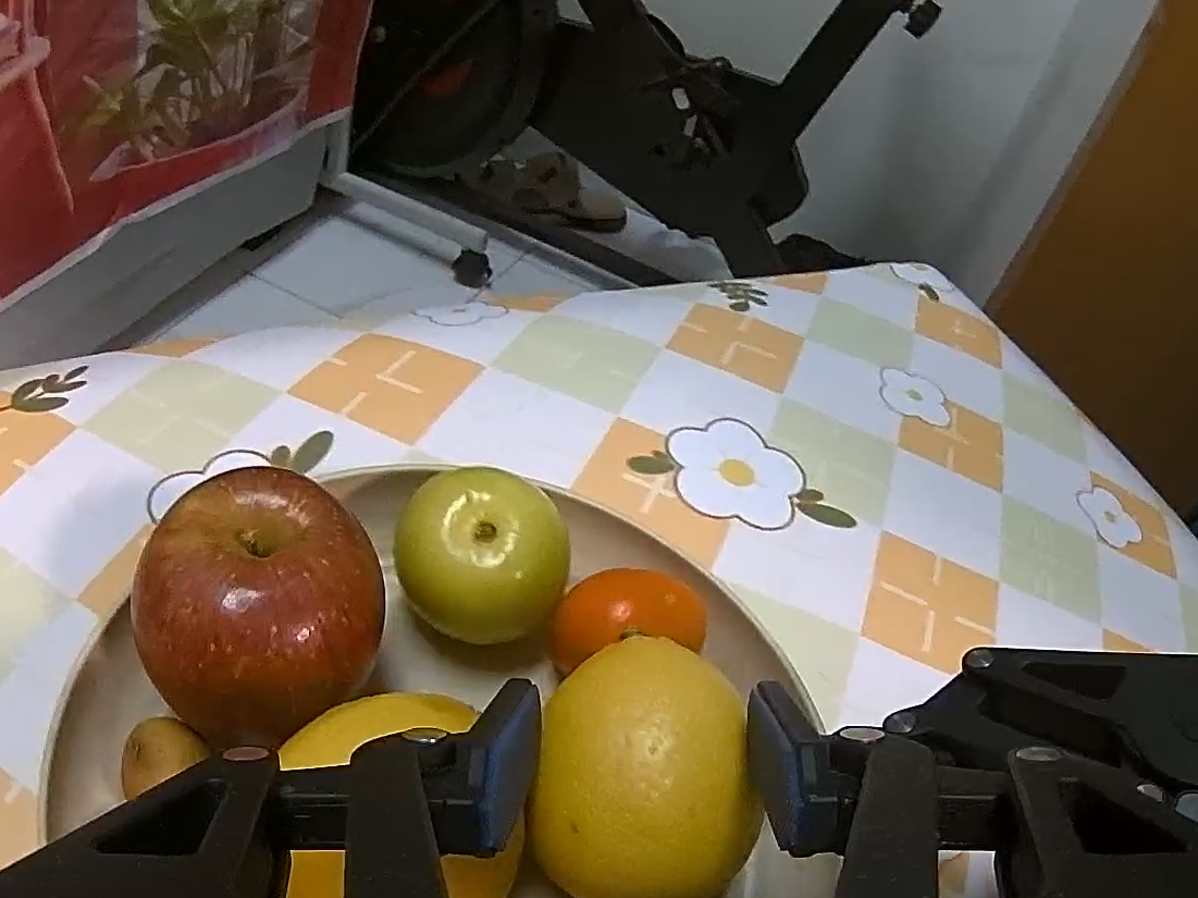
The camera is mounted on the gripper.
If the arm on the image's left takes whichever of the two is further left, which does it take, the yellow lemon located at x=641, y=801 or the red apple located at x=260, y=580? the red apple
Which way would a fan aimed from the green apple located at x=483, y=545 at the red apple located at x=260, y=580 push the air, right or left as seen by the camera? left
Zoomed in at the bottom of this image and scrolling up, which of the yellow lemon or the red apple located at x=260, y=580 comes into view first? the yellow lemon
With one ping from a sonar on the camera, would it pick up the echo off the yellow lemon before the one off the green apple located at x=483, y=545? yes
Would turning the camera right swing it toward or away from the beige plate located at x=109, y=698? away from
